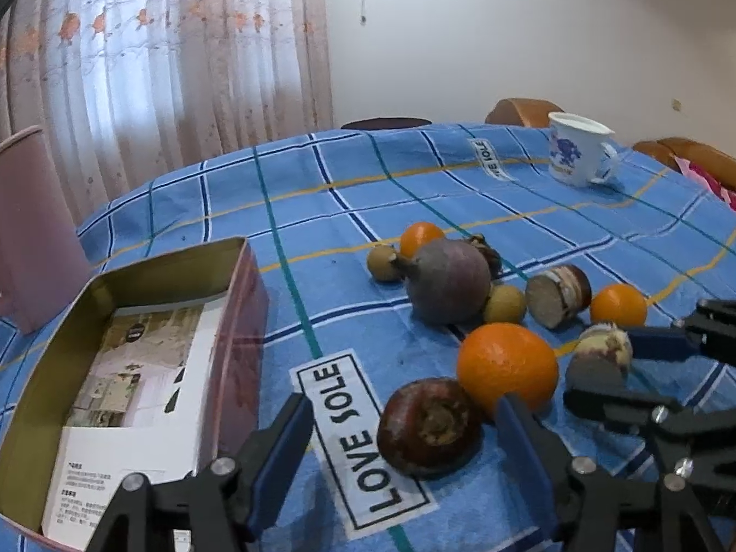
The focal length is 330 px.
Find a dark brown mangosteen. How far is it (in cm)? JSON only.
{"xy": [428, 427], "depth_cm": 12.0}
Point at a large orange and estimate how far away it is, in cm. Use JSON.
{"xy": [507, 369], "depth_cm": 12.9}
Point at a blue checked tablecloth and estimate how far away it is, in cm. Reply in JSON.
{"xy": [524, 203], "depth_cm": 34.6}
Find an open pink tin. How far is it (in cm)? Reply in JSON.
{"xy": [130, 372], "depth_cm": 16.4}
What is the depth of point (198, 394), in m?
0.155
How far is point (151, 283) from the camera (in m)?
0.194
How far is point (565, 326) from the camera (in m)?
0.194
